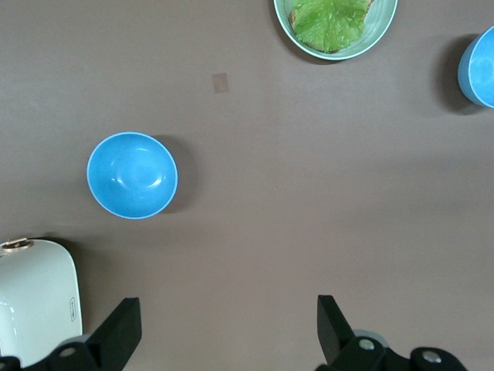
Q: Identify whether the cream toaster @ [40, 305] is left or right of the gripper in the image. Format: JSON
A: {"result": "left"}
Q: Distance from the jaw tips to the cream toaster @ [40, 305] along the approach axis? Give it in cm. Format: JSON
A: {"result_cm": 23.9}
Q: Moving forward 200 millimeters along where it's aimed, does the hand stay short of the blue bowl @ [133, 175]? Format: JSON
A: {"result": true}
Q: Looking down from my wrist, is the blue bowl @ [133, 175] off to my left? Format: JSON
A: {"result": true}
